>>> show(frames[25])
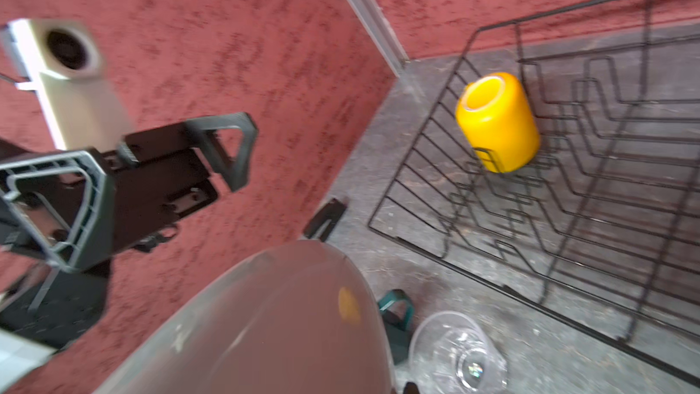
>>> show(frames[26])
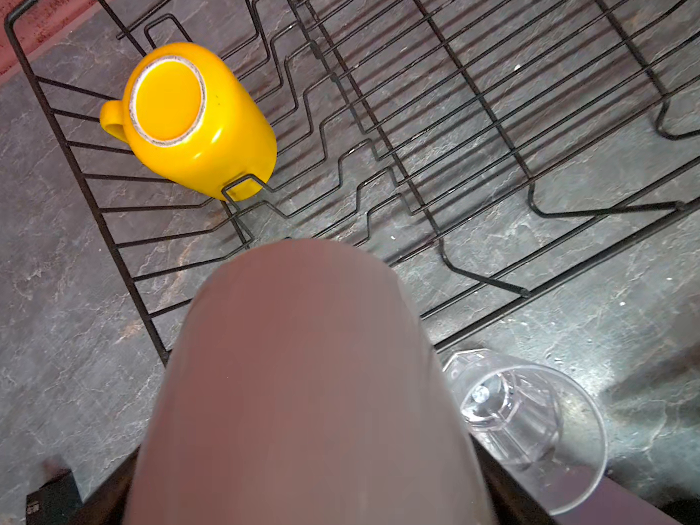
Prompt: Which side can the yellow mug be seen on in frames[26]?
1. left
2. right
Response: 1. left

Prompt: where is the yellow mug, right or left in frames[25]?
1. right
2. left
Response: 1. right

